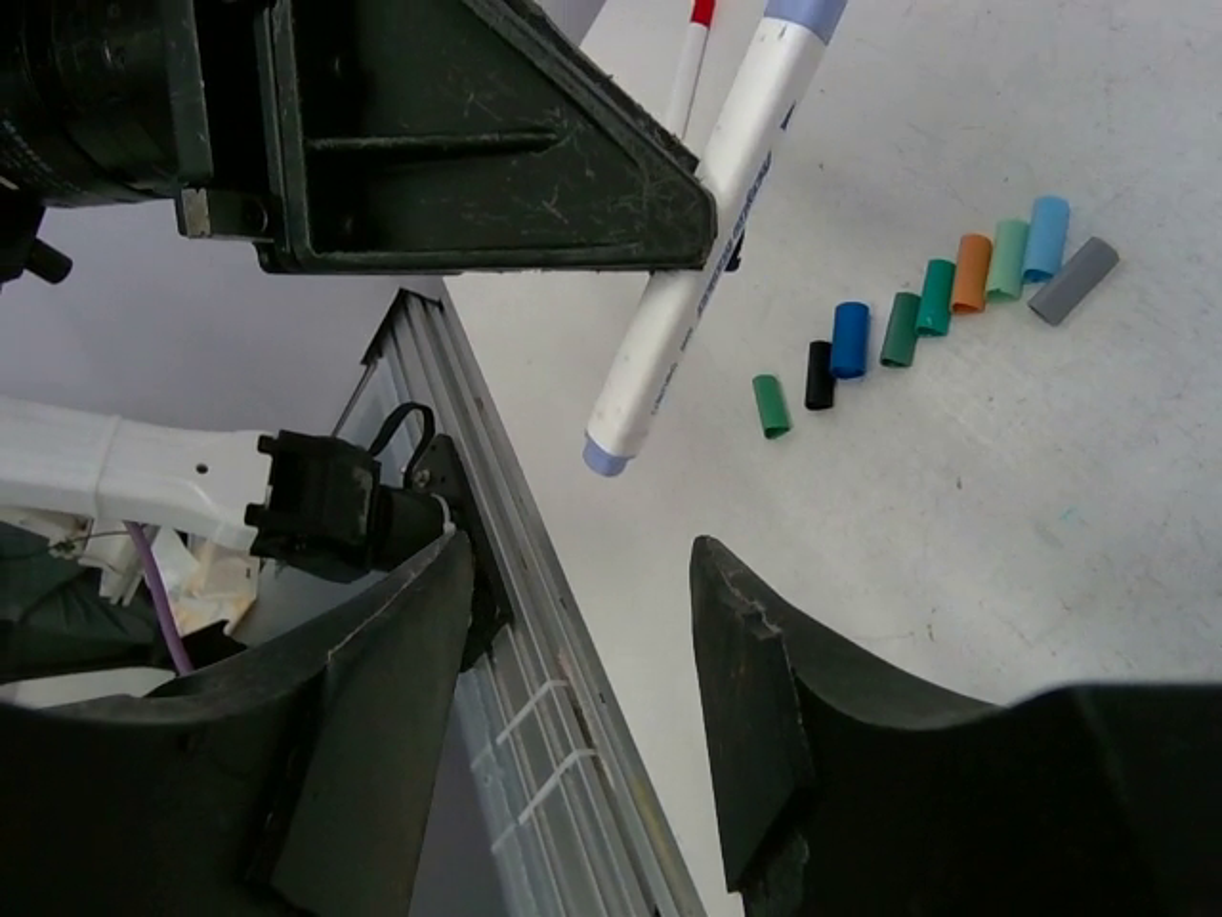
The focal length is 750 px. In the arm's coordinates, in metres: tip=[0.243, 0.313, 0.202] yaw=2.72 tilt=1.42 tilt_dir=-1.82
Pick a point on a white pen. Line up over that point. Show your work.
White pen: at (783, 81)
Going straight down, the gripper lands at: (983, 675)
Gap right in the picture ≈ 0.063 m, after correcting for the viewing angle (in raw pixels, the point is left of the landing spot)
Gap up in the picture ≈ 0.072 m
Picture right, in the arm's axes = (cos(yaw), sin(yaw)) = (cos(2.72), sin(2.72)) = (-0.912, 0.409)
Picture up, in the arm's axes = (-sin(yaw), cos(yaw)) = (-0.409, -0.912)
Move = gap right × picture right + gap up × picture up = 0.063 × (-0.912, 0.409) + 0.072 × (-0.409, -0.912) = (-0.087, -0.040) m
Goal = tip + move = (0.243, 0.313) + (-0.087, -0.040) = (0.156, 0.273) m
Length of the move = √((-0.087)² + (-0.040)²) = 0.096 m
Lined up already (within 0.02 m)? 0.096 ≥ 0.02, so no
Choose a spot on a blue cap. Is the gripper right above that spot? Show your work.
Blue cap: at (1051, 214)
Going straight down, the gripper lands at: (983, 675)
Gap right in the picture ≈ 0.066 m
Gap up in the picture ≈ 0.157 m
Picture right, in the arm's axes = (cos(yaw), sin(yaw)) = (cos(2.72), sin(2.72)) = (-0.912, 0.409)
Picture up, in the arm's axes = (-sin(yaw), cos(yaw)) = (-0.409, -0.912)
Move = gap right × picture right + gap up × picture up = 0.066 × (-0.912, 0.409) + 0.157 × (-0.409, -0.912) = (-0.124, -0.116) m
Goal = tip + move = (0.243, 0.313) + (-0.124, -0.116) = (0.119, 0.197) m
Length of the move = √((-0.124)² + (-0.116)²) = 0.170 m
Lined up (within 0.02 m)? 0.170 ≥ 0.02, so no
